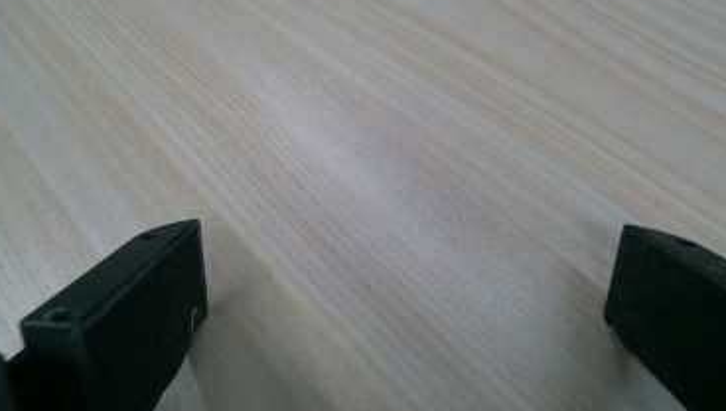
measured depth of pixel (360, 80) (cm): 13
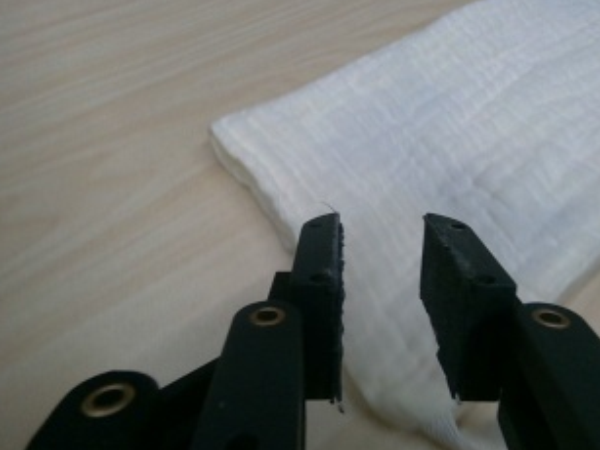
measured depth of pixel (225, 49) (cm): 24
